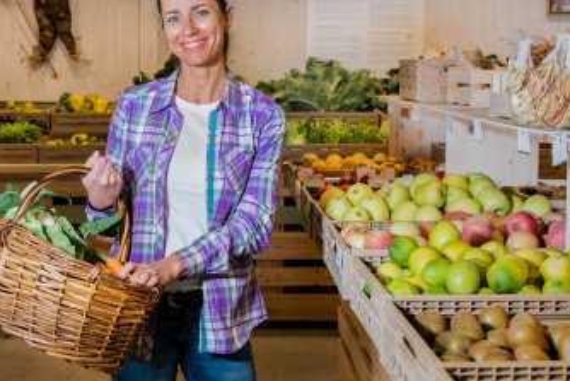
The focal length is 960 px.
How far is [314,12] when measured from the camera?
768 centimetres

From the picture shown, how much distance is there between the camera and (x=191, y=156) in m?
2.41

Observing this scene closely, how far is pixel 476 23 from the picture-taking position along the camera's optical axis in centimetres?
787

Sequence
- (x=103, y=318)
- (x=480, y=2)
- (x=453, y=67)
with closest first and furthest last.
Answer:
(x=103, y=318), (x=453, y=67), (x=480, y=2)

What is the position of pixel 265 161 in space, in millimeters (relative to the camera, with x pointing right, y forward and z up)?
(-51, 2453, 74)

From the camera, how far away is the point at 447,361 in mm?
2084

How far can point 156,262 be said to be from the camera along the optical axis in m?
2.13

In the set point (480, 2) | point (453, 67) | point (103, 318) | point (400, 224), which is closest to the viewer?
point (103, 318)

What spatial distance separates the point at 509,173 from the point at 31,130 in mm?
2998

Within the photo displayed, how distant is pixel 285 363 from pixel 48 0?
378 centimetres

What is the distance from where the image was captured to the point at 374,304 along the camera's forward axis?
2695 mm

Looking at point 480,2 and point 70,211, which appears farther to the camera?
point 480,2

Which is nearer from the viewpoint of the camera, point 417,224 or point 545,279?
point 545,279

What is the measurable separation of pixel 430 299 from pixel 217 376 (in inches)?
23.1

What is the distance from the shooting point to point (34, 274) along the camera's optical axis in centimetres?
194

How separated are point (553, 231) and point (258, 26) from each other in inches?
188

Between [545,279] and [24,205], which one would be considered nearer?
[24,205]

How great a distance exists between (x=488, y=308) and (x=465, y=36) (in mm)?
5704

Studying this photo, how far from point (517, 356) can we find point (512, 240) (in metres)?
0.96

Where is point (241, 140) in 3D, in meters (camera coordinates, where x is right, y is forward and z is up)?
(-0.11, 2.42, 0.12)

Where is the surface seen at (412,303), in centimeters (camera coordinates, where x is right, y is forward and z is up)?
(33, 253, -29)

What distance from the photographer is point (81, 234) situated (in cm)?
233

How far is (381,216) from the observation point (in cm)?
385
